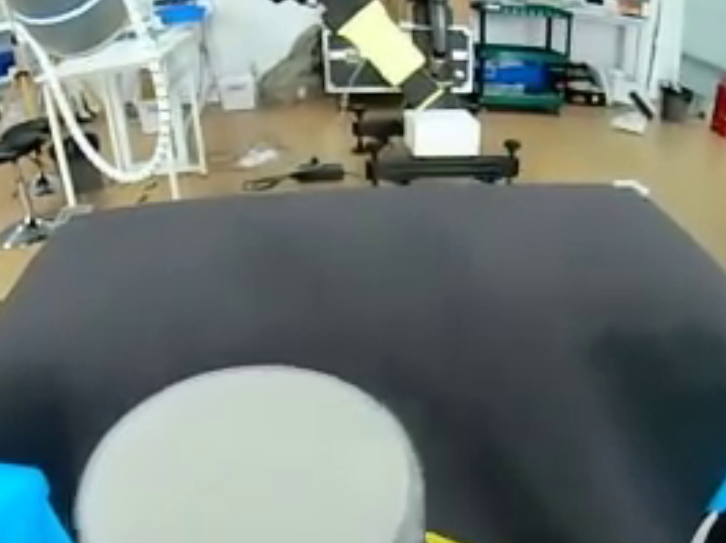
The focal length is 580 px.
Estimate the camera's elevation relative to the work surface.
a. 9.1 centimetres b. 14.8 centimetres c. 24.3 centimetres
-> c
